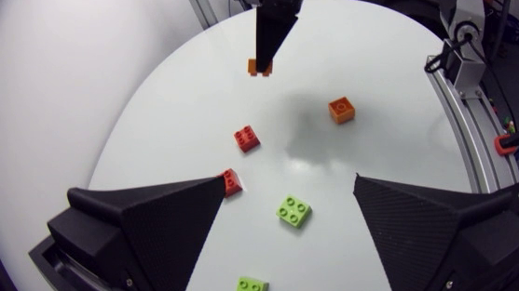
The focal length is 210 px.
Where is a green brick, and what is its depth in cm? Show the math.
Pixel: (293, 210)
Edge pixels: (281, 203), (305, 219)
Span in pixels = √((305 - 281)² + (219 - 203)²) = 29 px
Real span ≈ 3.5 cm
Distance from the camera = focal length · real span / span in pixels = 210 · 3.5 / 29 = 25.3 cm
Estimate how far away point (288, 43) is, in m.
0.514
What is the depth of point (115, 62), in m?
0.536
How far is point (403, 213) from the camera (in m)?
0.063
